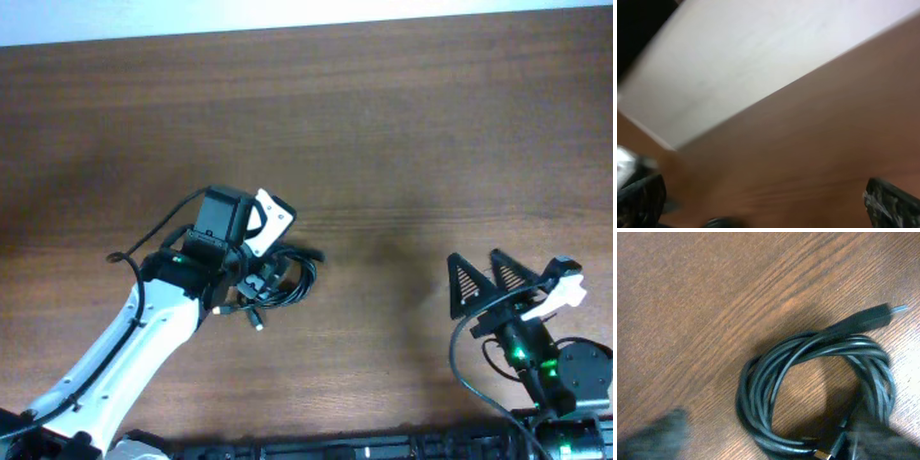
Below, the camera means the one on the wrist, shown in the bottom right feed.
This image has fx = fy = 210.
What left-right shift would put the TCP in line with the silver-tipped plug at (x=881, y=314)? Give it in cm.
right: 7.5cm
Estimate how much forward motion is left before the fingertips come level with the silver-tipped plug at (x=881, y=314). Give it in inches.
approximately 2.6in
